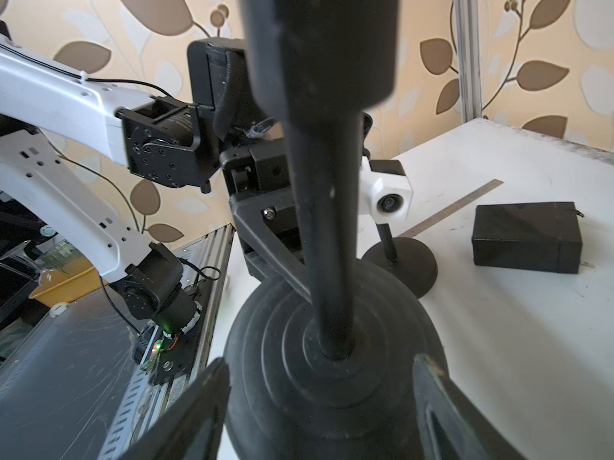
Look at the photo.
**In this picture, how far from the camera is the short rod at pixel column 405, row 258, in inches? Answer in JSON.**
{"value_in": 14.8}

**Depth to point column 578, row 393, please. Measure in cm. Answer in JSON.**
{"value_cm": 20.9}

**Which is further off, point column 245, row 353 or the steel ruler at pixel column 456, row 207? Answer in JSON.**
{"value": "steel ruler at pixel column 456, row 207"}

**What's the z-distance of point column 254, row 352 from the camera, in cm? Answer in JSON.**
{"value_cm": 11.7}

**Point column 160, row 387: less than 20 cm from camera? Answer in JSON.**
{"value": false}

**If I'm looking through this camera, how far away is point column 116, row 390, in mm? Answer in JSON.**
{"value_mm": 440}

